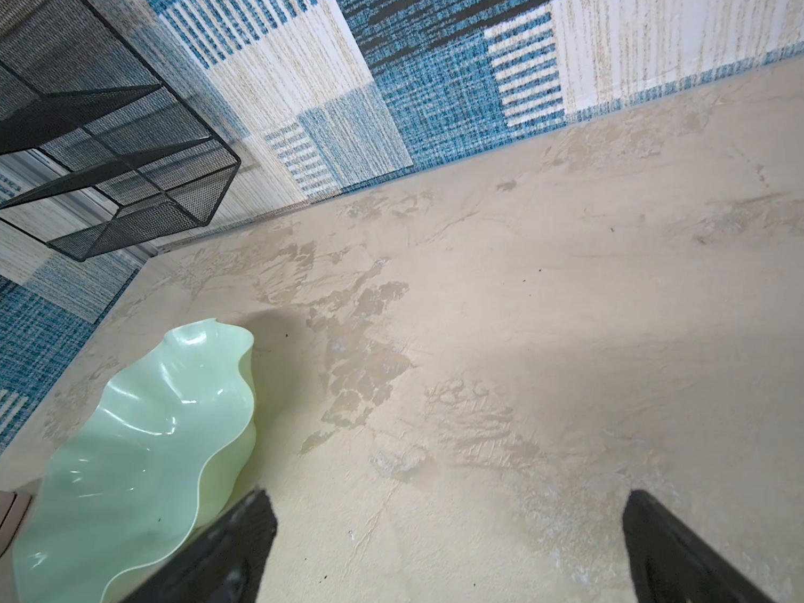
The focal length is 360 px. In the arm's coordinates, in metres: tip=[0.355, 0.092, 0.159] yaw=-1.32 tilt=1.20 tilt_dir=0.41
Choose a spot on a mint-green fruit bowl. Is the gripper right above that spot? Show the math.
Mint-green fruit bowl: at (139, 480)
Spot straight below the gripper: (549, 577)
Error right in the image ≈ -0.379 m
Error up in the image ≈ 0.091 m
Image right, in the arm's axes = (cos(yaw), sin(yaw)) = (cos(-1.32), sin(-1.32)) = (0.248, -0.969)
Image up, in the arm's axes = (-sin(yaw), cos(yaw)) = (0.969, 0.248)
Move = error right · image right + error up · image up = -0.379 · (0.248, -0.969) + 0.091 · (0.969, 0.248) = (-0.006, 0.390) m
New position = tip + move = (0.355, 0.092) + (-0.006, 0.390) = (0.349, 0.482) m
Distance to move = √((-0.006)² + 0.390²) = 0.390 m
Lined up (within 0.02 m)? 0.390 ≥ 0.02, so no
